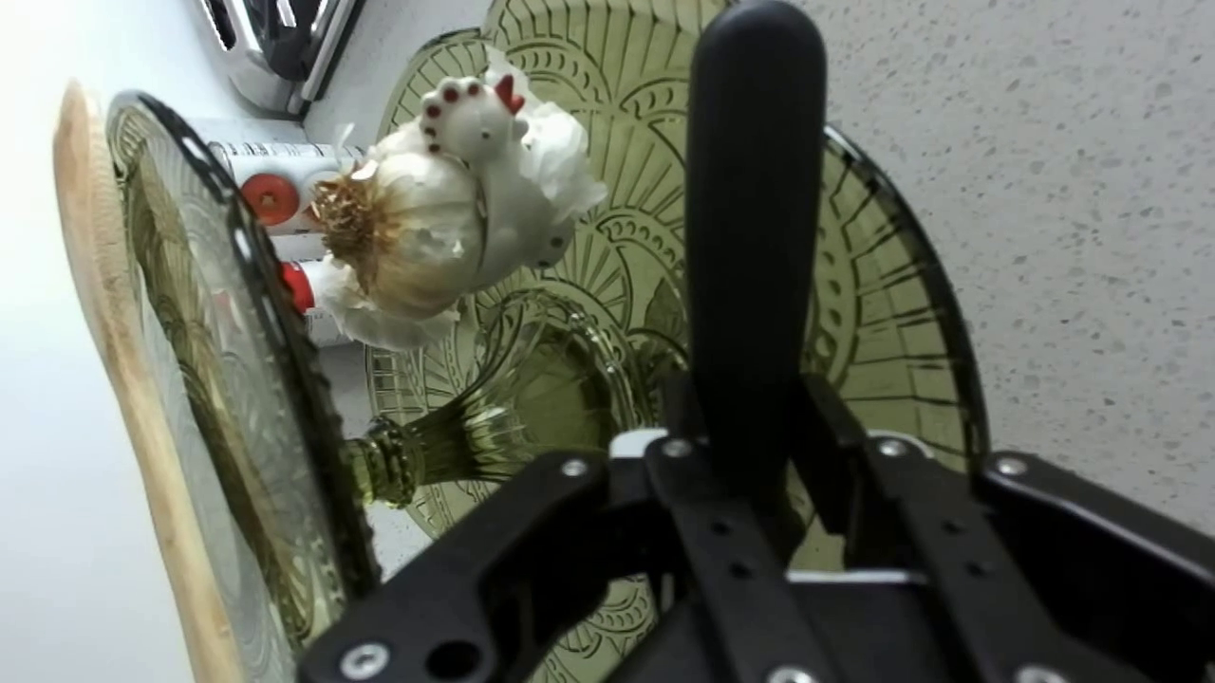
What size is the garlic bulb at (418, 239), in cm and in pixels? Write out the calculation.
Actual size ≈ 4.7 cm
Edge pixels: (365, 160), (457, 298)
Size in pixels = √((457 - 365)² + (298 - 160)²) = 166 px
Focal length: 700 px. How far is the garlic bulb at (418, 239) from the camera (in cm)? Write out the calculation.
Depth = focal length · actual size / size in pixels = 700 · 4.7 / 166 = 19.8 cm
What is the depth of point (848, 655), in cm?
8.3
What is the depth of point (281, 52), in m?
0.619
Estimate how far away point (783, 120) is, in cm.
12.9
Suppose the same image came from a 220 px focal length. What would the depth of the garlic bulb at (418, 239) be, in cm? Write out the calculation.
Depth = focal length · actual size / size in pixels = 220 · 4.7 / 166 = 6.2 cm
